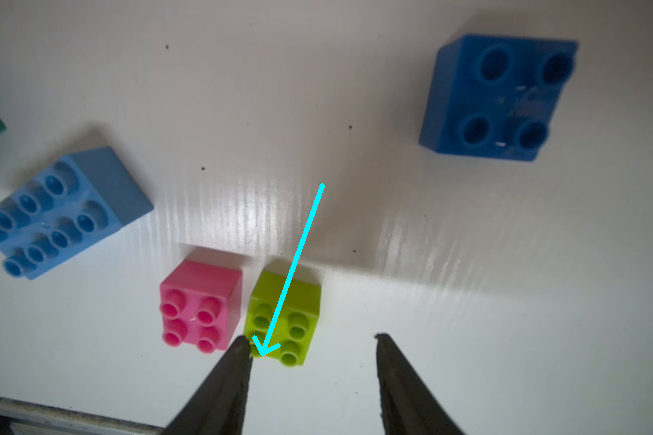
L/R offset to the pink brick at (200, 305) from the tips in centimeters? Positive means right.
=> -5.1
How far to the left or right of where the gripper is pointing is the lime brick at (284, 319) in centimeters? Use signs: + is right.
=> -1.2
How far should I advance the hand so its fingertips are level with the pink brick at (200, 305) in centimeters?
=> 2.1
